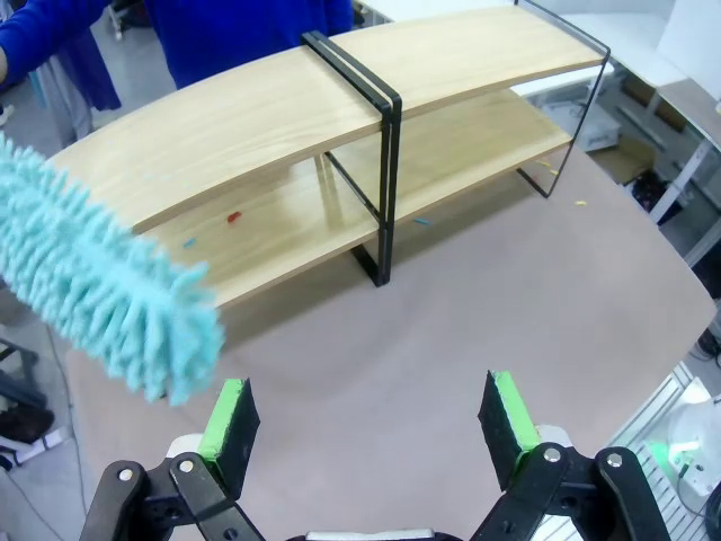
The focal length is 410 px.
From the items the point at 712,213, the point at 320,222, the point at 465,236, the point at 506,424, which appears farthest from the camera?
the point at 712,213

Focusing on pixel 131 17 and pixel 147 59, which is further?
pixel 131 17

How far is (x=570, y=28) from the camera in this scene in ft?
1.679

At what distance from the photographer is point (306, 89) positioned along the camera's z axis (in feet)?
1.371

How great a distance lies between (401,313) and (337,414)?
19.0 cm

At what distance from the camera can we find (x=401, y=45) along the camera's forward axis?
469 millimetres

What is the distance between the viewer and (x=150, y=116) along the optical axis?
1.346 feet

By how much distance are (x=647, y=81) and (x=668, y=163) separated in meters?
0.966

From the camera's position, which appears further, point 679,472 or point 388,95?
point 679,472

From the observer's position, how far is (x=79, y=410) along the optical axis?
0.566 m

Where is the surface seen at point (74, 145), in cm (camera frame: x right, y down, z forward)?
(-34.8, -15.9, 39.5)

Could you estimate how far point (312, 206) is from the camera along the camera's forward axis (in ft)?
1.858

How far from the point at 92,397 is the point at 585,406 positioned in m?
0.823

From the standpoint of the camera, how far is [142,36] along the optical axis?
110.12 inches

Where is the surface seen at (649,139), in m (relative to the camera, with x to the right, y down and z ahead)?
(1.813, -0.863, 2.014)

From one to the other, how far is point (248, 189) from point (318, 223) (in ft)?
0.424

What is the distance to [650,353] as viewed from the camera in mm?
606

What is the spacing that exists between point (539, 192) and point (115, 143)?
0.759m

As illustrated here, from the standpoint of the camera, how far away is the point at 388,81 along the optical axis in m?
0.423

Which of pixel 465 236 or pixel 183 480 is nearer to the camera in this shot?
pixel 183 480

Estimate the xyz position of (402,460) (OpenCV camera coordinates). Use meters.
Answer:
(0.060, 0.262, 0.543)

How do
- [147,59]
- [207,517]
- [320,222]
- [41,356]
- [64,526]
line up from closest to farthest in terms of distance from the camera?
[207,517] < [320,222] < [64,526] < [41,356] < [147,59]
